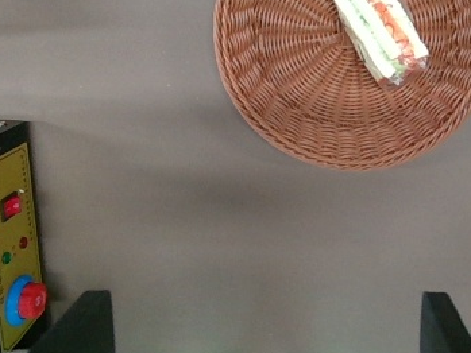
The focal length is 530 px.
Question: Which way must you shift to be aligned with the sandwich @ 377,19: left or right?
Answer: right

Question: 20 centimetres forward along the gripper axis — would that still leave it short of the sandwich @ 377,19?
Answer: yes

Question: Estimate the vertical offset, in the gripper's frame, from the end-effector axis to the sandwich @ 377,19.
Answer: 10.2 centimetres up

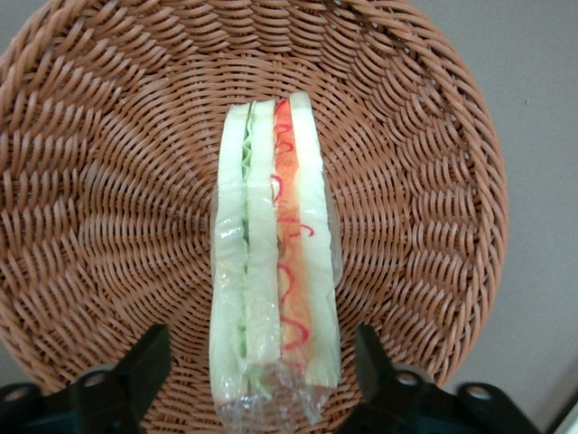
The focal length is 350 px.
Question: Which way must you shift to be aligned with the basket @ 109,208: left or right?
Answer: left

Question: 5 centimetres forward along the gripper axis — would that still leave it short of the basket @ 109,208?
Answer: yes

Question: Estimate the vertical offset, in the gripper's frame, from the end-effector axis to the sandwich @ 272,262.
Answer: 4.0 centimetres up

